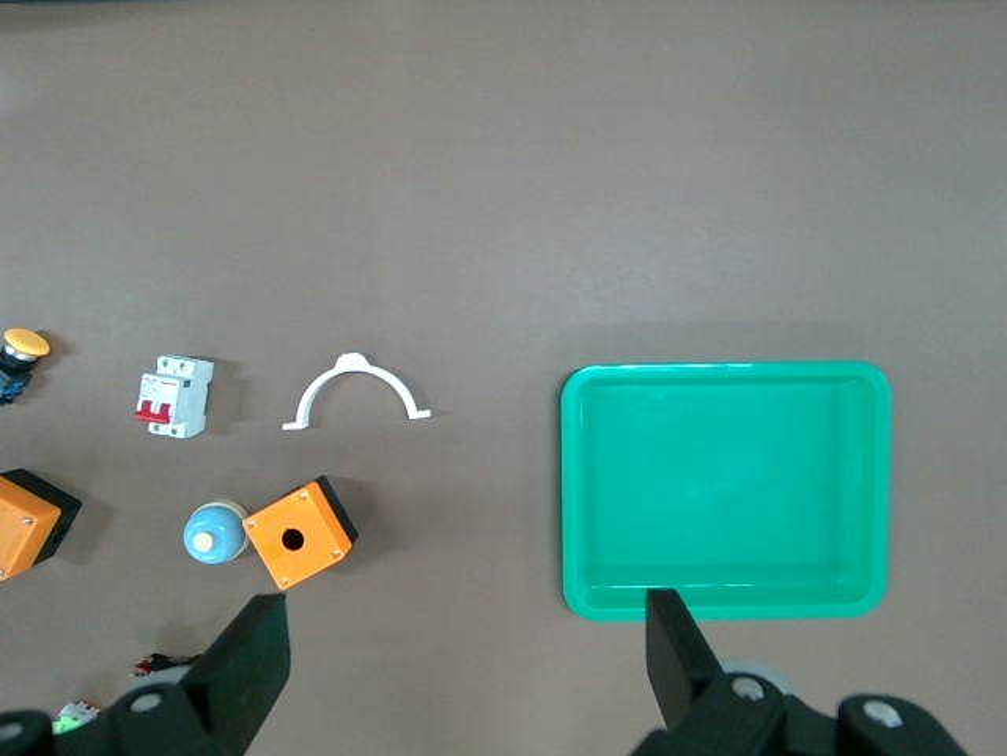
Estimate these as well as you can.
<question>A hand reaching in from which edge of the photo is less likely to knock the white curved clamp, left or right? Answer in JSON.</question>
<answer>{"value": "right"}</answer>
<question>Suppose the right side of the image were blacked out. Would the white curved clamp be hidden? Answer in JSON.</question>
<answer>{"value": "no"}</answer>
